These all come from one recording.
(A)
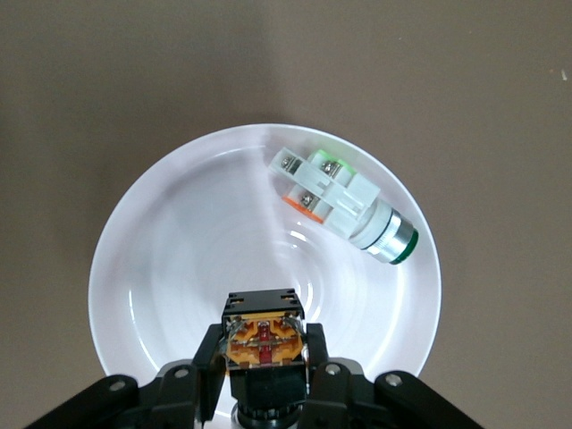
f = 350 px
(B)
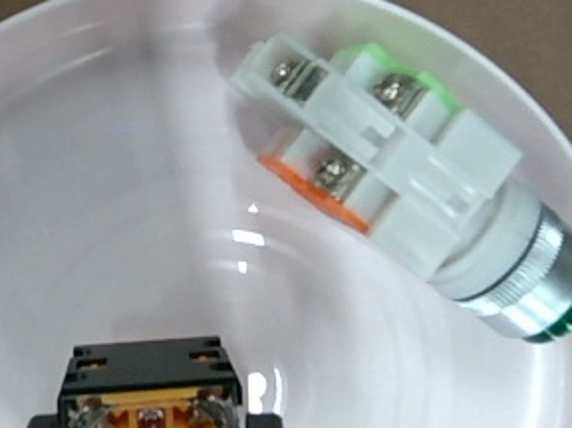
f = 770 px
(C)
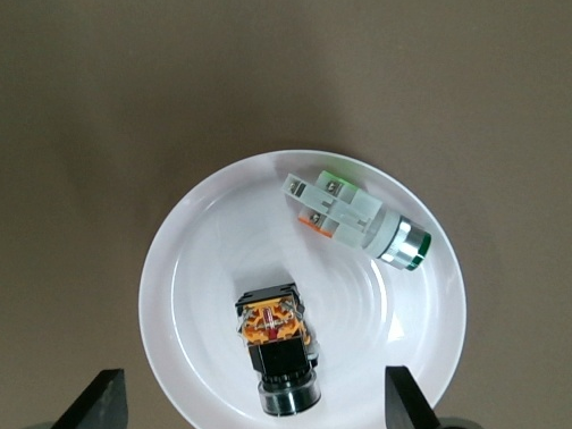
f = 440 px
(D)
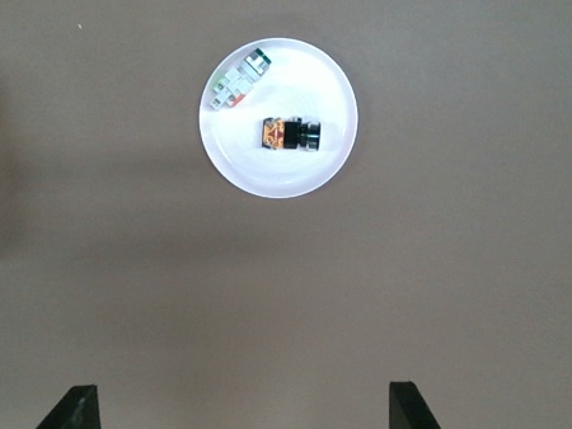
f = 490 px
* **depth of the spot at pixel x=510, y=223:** 0.61 m
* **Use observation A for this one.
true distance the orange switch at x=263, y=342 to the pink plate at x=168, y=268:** 0.08 m
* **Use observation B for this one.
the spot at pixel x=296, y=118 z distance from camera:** 0.14 m
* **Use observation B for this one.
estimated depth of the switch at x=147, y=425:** 0.14 m
